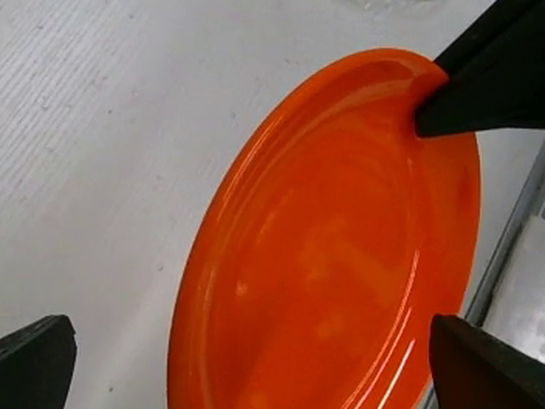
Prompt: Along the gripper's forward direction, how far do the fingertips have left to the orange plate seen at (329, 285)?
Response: approximately 4.1 cm

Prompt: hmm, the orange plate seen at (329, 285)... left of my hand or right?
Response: right

